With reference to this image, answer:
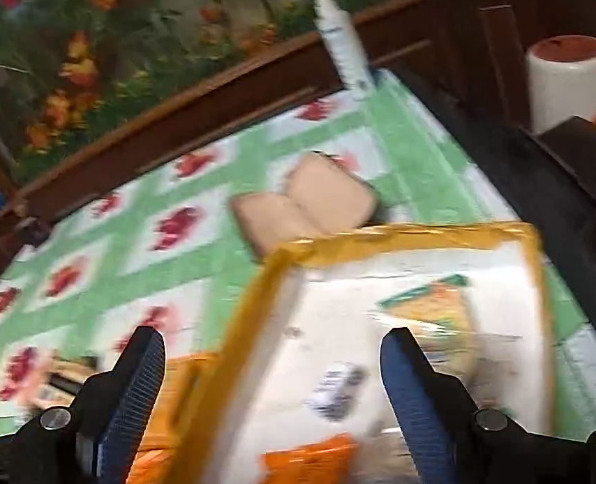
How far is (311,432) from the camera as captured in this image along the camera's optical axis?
24.8 cm

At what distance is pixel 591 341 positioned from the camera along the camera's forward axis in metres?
0.20

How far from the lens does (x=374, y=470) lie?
0.621 feet

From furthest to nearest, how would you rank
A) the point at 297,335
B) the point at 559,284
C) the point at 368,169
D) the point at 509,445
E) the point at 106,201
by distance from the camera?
the point at 106,201
the point at 368,169
the point at 297,335
the point at 559,284
the point at 509,445

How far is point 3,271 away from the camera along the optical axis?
1.48 meters

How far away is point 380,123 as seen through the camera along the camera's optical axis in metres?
0.53

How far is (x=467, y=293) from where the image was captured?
274 millimetres

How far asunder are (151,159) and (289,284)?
123.1 cm

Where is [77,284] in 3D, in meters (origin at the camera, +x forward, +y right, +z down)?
(0.548, -0.310, 0.063)

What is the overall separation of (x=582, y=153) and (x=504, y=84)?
669 millimetres

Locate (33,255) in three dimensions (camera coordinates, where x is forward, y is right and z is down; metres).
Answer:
(0.729, -0.519, 0.032)

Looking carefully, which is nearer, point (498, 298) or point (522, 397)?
point (522, 397)

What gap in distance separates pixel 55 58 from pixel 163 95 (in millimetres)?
430

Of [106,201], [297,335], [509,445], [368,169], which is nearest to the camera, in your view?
[509,445]

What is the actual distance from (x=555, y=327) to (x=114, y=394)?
243 millimetres

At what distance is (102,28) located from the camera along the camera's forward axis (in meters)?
1.20

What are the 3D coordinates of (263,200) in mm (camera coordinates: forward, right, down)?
(460, -37, -45)

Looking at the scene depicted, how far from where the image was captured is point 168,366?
32.1cm

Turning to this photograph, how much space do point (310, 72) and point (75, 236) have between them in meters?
0.90

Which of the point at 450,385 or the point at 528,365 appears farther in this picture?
the point at 528,365

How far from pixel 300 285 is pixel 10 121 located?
1.59 metres

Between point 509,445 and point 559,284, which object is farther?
point 559,284

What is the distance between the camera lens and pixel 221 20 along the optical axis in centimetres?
125.6
